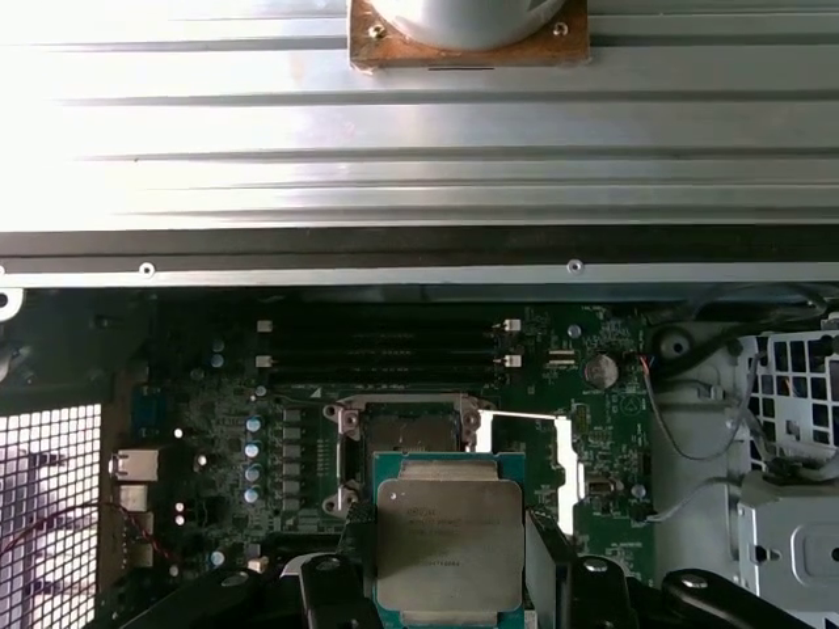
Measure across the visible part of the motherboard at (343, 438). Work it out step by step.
True size ≈ 30.3 cm
Edge pixels: (132, 437), (648, 440)
Apparent size = √((648 - 132)² + (440 - 437)²) = 516 px
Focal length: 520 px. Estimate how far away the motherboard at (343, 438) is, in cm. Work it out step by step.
Depth = focal length · true size / apparent size = 520 · 30.3 / 516 = 30.5 cm
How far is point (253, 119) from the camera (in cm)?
34.8
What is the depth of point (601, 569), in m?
0.108
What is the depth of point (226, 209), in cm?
34.3
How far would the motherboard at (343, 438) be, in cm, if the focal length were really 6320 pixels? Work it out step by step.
Depth = focal length · true size / apparent size = 6320 · 30.3 / 516 = 371.1 cm
